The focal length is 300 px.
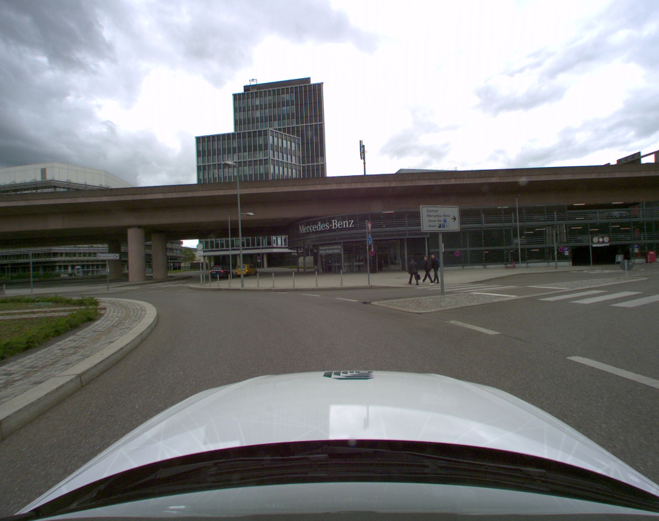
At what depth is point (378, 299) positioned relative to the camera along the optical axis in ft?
39.9

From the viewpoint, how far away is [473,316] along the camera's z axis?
7626mm

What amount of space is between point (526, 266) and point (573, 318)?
31.7 metres

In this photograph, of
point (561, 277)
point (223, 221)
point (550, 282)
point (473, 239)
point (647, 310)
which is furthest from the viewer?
point (223, 221)

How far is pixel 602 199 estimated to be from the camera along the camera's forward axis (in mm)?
38178

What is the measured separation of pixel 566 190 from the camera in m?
38.4

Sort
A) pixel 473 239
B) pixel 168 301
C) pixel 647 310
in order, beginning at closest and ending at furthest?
1. pixel 647 310
2. pixel 168 301
3. pixel 473 239

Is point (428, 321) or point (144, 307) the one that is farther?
point (144, 307)

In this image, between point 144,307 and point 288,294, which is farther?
point 288,294

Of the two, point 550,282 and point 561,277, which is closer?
point 550,282

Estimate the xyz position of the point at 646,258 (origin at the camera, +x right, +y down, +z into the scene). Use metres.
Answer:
(36.62, -0.23, 32.96)

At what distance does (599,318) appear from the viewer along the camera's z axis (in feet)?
21.5

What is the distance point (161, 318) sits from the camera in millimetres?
9241

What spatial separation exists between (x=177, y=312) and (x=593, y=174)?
4535cm

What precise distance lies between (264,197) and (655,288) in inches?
1433

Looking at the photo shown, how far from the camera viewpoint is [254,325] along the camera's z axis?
7.62 metres

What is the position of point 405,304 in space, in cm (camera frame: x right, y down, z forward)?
(262, 149, 1025)

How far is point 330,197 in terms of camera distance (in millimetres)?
40311

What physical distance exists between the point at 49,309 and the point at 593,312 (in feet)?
55.1

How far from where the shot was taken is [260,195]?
38.5 metres

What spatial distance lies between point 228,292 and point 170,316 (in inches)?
385

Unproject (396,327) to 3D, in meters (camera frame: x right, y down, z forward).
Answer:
(1.54, 1.49, 6.79)

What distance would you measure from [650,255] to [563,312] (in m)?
39.5
